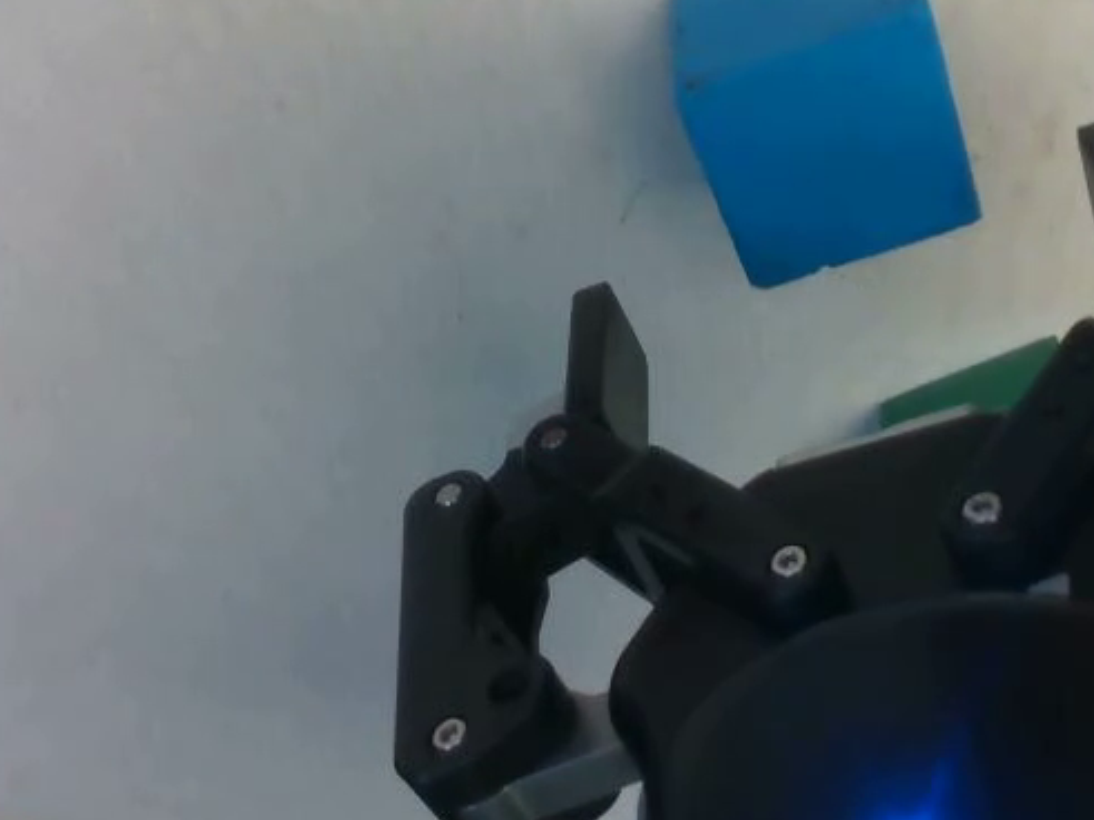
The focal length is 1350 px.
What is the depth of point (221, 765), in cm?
47.7
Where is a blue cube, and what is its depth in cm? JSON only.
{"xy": [818, 110], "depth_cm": 25.6}
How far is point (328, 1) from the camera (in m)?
0.30
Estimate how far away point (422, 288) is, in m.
0.35
